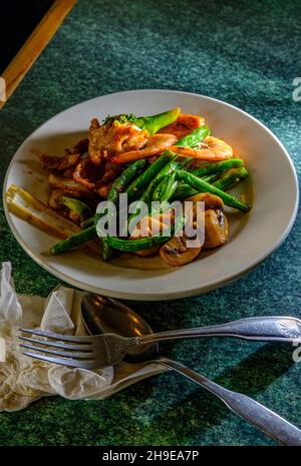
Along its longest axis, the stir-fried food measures 18.7 cm.
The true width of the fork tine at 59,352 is 0.3 cm.
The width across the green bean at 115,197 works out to 0.8 cm.
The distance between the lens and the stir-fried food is 68.8 cm.
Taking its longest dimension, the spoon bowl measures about 6.3 cm.
